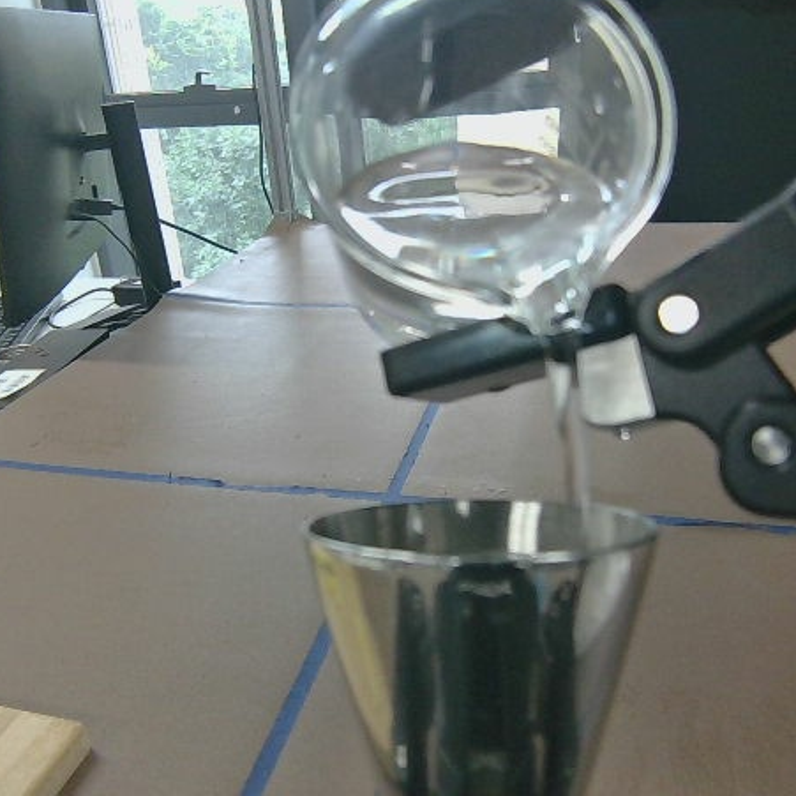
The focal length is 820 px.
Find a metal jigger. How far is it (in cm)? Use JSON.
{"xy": [484, 645], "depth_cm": 18.5}
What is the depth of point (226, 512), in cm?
58.6
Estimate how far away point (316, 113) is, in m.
0.194
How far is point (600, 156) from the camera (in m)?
0.200
